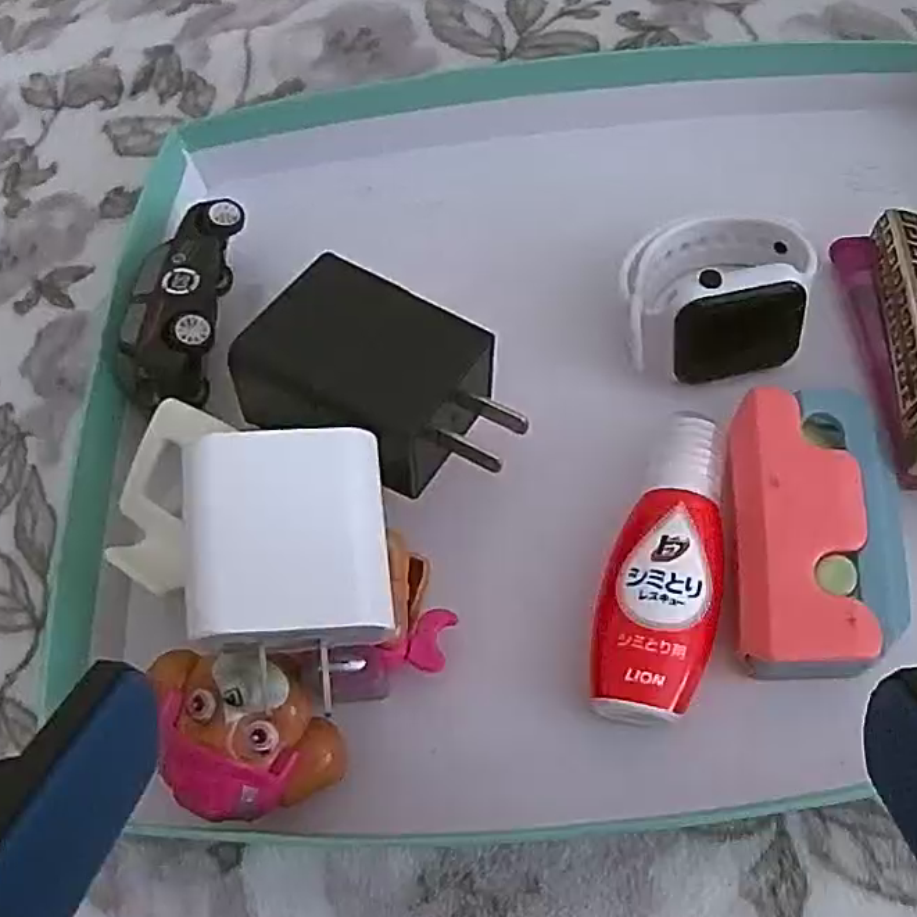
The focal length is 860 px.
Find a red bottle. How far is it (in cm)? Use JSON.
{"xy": [655, 620], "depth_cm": 18.3}
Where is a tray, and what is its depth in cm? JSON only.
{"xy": [501, 189], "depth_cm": 28.1}
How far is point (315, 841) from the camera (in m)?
0.163
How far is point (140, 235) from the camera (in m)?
0.260
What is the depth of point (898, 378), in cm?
21.0
